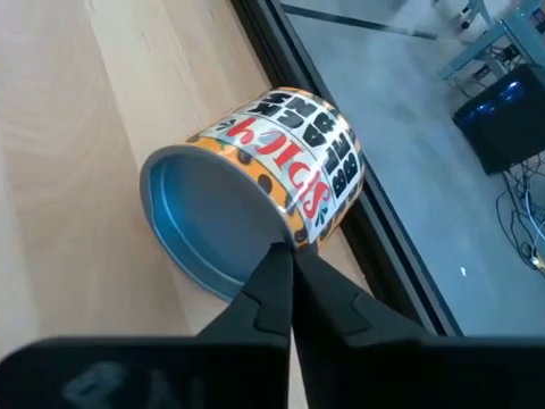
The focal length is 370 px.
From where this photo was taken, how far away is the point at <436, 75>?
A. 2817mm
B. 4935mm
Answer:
A.
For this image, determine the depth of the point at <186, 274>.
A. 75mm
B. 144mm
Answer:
B.
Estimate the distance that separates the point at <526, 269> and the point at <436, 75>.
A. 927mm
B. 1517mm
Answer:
B.
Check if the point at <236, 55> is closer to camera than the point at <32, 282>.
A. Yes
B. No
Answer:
B.
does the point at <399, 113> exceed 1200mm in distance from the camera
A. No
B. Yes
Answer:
B.
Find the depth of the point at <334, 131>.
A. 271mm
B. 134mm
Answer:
B.
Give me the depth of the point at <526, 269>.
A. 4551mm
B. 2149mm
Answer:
B.
